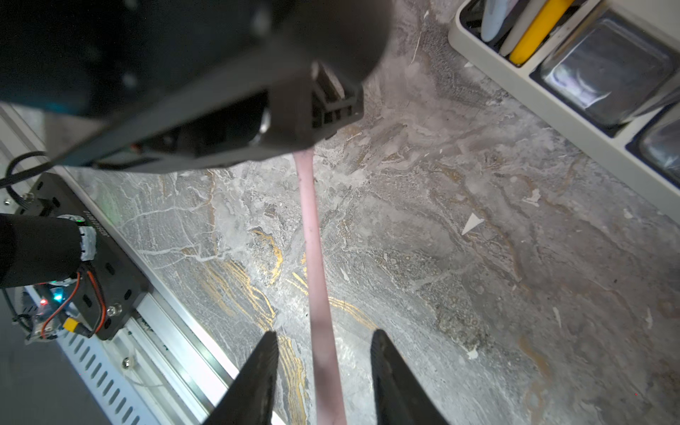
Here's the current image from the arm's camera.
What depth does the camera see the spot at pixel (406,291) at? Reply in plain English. The spot at pixel (406,291) is at a depth of 20.0 cm.
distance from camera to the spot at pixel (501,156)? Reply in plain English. The camera is separated from the spot at pixel (501,156) by 19.7 cm.
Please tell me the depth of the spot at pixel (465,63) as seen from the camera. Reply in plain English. The spot at pixel (465,63) sits 21.2 cm from the camera.
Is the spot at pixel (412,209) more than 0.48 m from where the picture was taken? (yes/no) No
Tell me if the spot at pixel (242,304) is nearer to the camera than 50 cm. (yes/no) Yes
